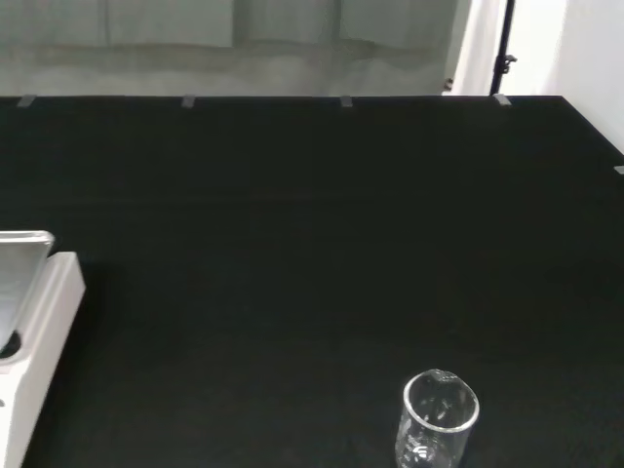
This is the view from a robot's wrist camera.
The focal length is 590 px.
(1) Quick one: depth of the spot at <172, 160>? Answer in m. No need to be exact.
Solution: 0.84
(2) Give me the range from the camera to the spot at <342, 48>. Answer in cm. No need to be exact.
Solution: 132
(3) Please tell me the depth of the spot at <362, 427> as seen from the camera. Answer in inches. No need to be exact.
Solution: 20
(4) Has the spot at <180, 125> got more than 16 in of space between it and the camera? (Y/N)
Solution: Y
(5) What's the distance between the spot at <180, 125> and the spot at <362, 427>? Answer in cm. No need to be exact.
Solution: 59
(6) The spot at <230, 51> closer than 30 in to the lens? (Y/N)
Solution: N
